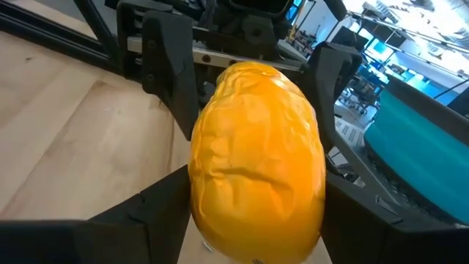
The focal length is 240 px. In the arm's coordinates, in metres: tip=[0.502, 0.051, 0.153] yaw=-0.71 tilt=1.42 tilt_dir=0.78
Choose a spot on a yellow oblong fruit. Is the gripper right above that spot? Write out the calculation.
Yellow oblong fruit: at (258, 167)
Going straight down, the gripper lands at: (256, 173)
Offset right in the picture ~ -0.013 m
Offset up in the picture ~ -0.025 m (measured in the arm's xy plane; from this camera angle, the point appears above the landing spot)
Picture right, in the arm's axes = (cos(yaw), sin(yaw)) = (cos(-0.71), sin(-0.71)) = (0.758, -0.652)
Picture up, in the arm's axes = (-sin(yaw), cos(yaw)) = (0.652, 0.758)
Move = offset right * picture right + offset up * picture up = -0.013 * (0.758, -0.652) + (-0.025) * (0.652, 0.758) = (-0.026, -0.010) m
New position = tip + move = (0.502, 0.051) + (-0.026, -0.010) = (0.476, 0.041) m
Length of the move = sqrt((-0.026)**2 + (-0.010)**2) = 0.028 m
Lined up (within 0.02 m)? 0.028 >= 0.02, so no
